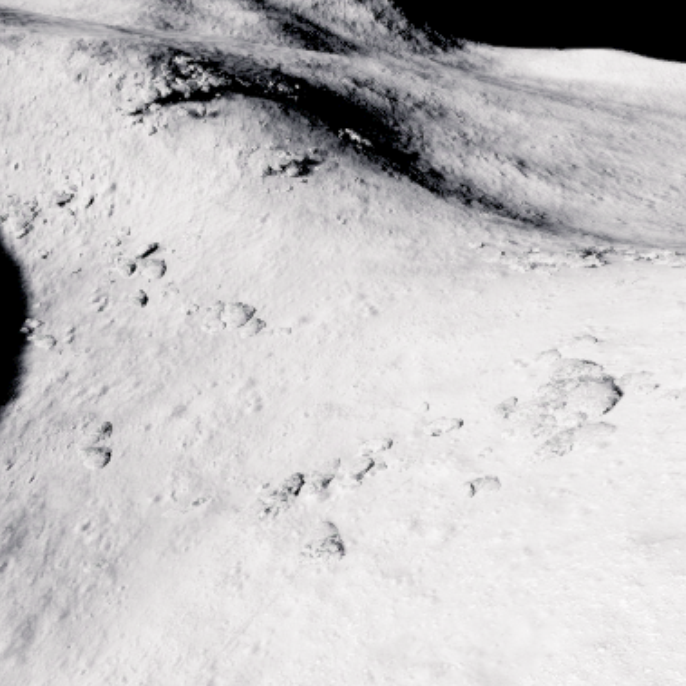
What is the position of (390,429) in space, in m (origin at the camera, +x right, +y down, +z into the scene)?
(1.60, 2.87, 19.28)

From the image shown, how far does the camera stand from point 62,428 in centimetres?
2590

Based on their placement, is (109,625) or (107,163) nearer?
(109,625)

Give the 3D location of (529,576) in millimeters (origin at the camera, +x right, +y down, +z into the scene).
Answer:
(3332, 4143, 10202)

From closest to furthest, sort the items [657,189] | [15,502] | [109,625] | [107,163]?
[109,625] < [15,502] < [107,163] < [657,189]

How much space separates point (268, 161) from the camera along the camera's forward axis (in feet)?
150

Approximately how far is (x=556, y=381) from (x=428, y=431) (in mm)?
4099

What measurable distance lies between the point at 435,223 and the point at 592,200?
83.2ft

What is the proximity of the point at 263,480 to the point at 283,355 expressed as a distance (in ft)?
31.8

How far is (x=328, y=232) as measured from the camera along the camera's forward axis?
39.1 meters

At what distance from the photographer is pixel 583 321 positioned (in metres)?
20.5

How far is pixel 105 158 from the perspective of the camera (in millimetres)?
45436

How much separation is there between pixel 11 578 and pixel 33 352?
17274mm

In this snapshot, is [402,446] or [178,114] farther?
[178,114]

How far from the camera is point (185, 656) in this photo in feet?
42.0

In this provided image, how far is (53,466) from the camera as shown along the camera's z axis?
2325 centimetres

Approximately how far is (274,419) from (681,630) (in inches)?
678

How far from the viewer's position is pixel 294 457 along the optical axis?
19.9 meters

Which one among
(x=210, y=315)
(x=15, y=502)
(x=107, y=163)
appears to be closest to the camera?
(x=15, y=502)

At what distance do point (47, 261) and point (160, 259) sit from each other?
7.62m

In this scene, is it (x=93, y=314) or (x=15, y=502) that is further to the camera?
(x=93, y=314)

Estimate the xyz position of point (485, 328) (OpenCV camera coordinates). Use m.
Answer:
(5.94, -0.62, 23.60)

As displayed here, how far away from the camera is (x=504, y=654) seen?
29.1 ft
